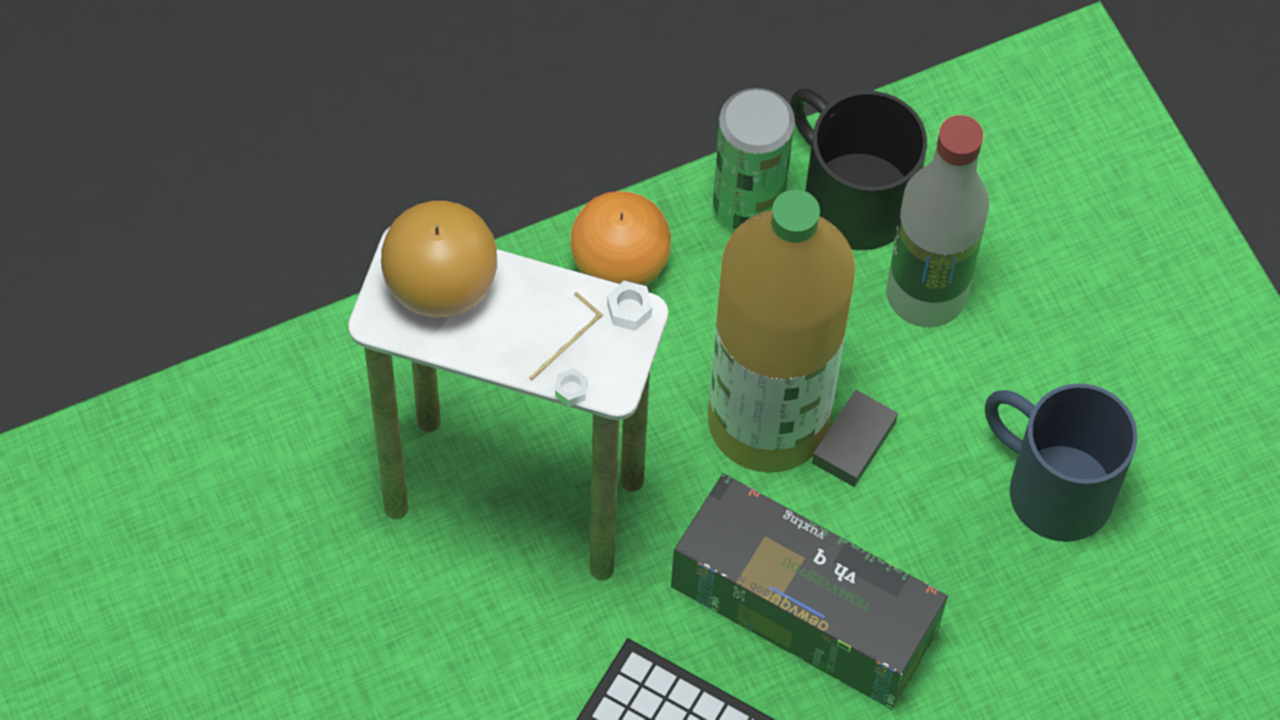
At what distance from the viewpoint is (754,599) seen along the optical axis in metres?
2.23

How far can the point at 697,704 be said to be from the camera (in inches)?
88.20

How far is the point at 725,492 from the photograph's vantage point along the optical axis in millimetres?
2252

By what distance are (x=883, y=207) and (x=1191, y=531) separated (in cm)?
31.9

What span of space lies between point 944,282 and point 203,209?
3.332 ft

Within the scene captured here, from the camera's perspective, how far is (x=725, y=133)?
7.565ft

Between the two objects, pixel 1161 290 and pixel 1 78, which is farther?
pixel 1 78

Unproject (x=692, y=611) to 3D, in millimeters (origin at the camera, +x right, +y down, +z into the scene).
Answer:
(37, 176, 2288)

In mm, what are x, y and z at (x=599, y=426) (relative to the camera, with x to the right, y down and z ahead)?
(-26, 42, 2067)

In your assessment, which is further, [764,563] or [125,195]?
[125,195]

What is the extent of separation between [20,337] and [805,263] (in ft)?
3.85

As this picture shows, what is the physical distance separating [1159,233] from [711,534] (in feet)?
1.45

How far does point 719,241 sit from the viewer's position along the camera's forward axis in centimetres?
241.7

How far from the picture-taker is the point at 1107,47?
2497mm

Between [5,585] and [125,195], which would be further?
[125,195]

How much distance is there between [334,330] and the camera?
2378mm

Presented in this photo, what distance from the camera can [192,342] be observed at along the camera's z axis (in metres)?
3.05
